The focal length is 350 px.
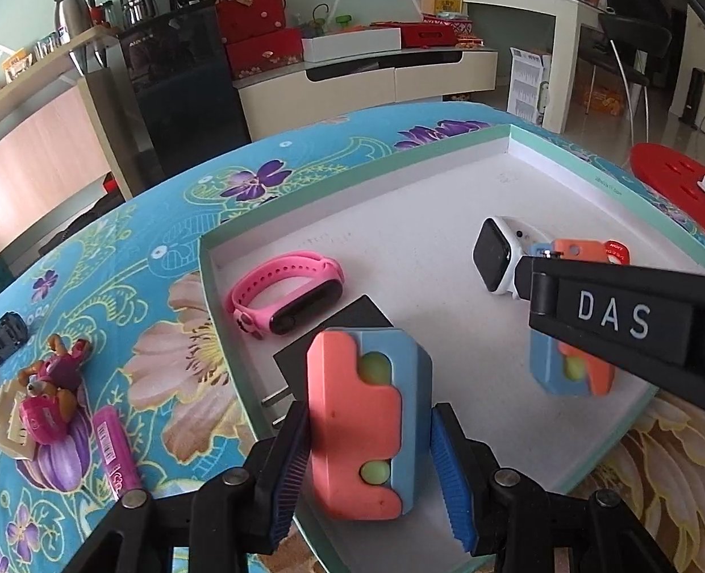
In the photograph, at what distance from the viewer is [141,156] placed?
1.199 metres

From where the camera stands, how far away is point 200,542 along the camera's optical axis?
5.1cm

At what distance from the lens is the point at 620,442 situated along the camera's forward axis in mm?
117

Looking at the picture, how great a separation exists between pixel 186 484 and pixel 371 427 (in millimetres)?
102

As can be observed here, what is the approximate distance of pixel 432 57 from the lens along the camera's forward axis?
4.335 ft

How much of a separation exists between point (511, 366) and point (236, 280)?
0.571ft

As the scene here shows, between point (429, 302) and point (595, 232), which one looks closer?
point (429, 302)

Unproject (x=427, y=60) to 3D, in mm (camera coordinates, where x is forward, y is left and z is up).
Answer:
(1322, -323, 1036)

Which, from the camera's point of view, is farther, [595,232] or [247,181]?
[247,181]

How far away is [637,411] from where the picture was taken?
101mm

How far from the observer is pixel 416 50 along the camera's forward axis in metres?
1.278

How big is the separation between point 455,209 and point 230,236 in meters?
0.160

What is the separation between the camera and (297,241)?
0.790 feet

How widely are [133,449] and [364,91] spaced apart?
1.440 m

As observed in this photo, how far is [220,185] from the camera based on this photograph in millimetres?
310

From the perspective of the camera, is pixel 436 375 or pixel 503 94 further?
pixel 503 94

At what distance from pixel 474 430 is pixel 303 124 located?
52.76 inches

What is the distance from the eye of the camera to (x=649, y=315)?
0.042 metres

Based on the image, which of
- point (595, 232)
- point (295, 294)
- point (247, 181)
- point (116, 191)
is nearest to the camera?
point (295, 294)

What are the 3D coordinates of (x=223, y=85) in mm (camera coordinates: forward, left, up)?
(983, 437, 686)

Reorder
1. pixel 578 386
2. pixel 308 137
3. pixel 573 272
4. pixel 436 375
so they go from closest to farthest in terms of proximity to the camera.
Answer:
pixel 573 272 → pixel 578 386 → pixel 436 375 → pixel 308 137

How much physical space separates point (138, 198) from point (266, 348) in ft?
0.913

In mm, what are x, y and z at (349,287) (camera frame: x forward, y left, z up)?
(204, 2, -1)
